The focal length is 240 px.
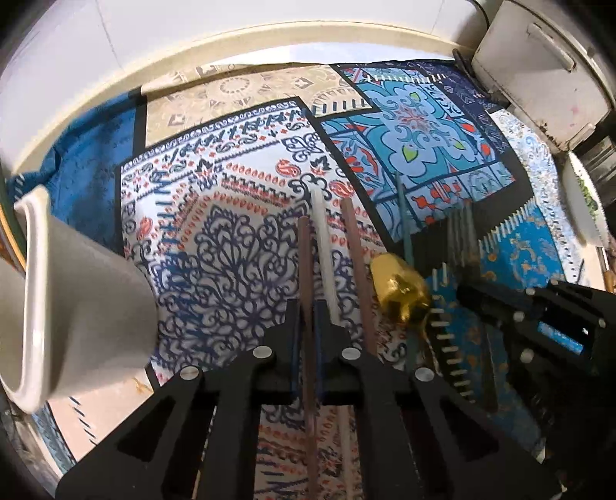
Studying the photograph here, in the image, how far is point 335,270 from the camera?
13.8 centimetres

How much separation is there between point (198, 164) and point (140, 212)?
0.183 ft

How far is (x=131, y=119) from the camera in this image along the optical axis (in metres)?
0.168

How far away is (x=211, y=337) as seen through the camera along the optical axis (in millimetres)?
120

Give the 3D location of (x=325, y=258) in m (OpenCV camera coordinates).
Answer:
(0.010, 0.006, 0.140)

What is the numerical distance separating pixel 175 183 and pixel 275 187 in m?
0.075

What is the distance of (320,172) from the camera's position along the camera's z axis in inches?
6.20

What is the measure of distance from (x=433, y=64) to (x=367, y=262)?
1.104 feet

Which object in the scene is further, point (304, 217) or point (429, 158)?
point (429, 158)

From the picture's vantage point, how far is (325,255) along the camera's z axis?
140 mm

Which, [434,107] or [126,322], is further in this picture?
[434,107]

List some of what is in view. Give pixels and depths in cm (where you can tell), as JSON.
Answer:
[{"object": "white chopstick", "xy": [322, 239], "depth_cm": 14.3}, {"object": "dark brown chopstick", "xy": [304, 254], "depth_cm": 13.7}, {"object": "white appliance", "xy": [547, 73]}]

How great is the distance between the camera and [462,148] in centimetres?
18.5

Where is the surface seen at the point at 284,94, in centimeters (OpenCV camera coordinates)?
(-2.2, -14.2, 18.4)

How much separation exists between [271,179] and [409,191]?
0.100 m

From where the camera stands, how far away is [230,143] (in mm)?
161

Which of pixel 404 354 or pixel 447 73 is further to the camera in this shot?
pixel 447 73

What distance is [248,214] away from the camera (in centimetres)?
14.4
